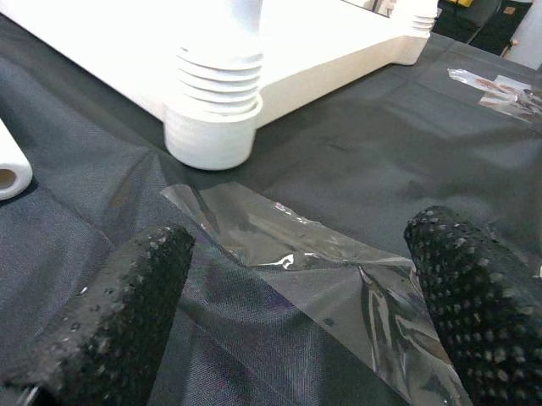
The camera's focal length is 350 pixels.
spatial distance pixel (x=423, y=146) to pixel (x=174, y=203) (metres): 0.214
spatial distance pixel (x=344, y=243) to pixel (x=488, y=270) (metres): 0.114
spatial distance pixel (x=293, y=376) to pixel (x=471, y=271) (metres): 0.080
